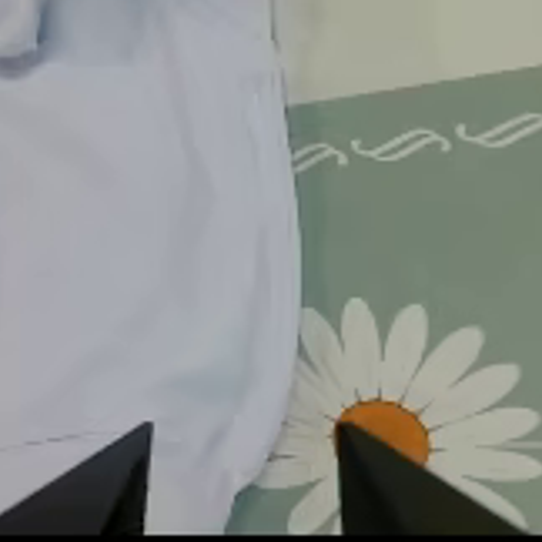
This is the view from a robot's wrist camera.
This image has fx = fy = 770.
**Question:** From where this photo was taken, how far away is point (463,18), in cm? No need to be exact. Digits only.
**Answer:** 25

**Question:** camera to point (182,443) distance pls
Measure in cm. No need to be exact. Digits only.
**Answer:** 34

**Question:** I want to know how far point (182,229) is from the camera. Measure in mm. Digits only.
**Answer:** 302

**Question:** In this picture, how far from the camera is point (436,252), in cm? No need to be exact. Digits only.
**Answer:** 28

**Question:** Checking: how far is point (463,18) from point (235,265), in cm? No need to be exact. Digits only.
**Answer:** 12

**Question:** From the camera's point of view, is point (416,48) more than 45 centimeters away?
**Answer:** No.

